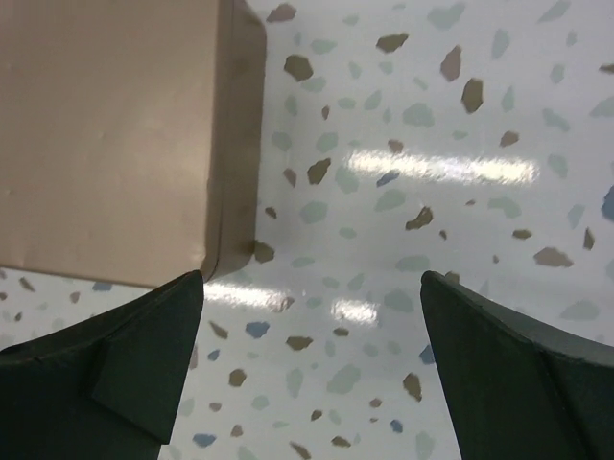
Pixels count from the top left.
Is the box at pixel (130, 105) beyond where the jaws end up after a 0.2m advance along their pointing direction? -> nope
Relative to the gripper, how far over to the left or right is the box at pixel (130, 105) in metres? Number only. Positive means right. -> -0.100
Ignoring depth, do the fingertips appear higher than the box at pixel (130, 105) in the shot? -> nope
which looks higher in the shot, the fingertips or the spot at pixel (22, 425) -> the fingertips
